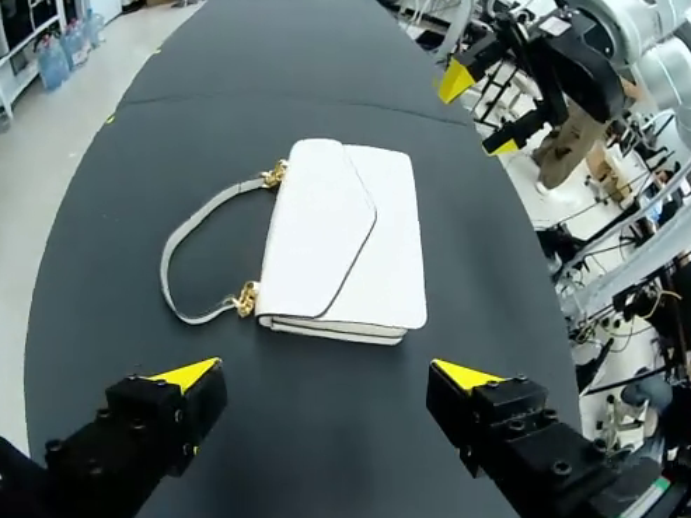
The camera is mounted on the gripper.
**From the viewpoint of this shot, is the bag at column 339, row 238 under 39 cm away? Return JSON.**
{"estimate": true}

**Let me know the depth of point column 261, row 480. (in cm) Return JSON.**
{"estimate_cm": 19.5}

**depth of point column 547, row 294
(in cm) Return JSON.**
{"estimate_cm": 37.4}

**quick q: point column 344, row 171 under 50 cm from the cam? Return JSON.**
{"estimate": true}

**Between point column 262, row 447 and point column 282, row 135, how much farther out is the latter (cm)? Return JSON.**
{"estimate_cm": 17.3}

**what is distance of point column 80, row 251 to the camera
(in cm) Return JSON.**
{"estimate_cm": 23.7}

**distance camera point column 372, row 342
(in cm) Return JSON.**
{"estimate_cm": 27.5}

